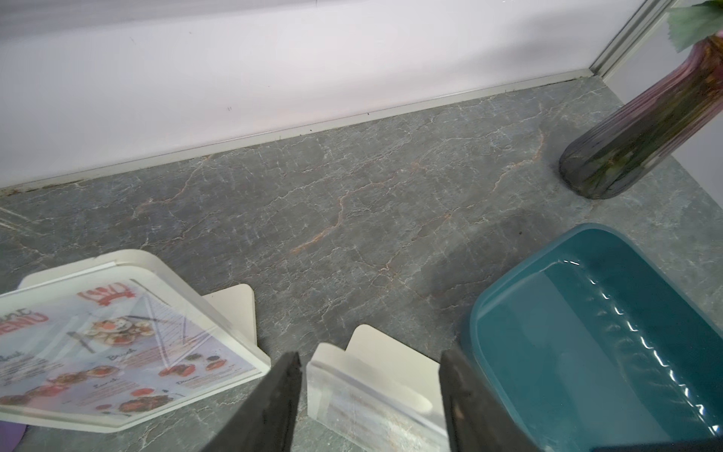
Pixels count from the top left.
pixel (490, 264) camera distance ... 36.6 cm
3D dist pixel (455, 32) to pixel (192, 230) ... 50.3 cm
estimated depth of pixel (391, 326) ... 32.5 cm
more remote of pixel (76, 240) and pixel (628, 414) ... pixel (76, 240)
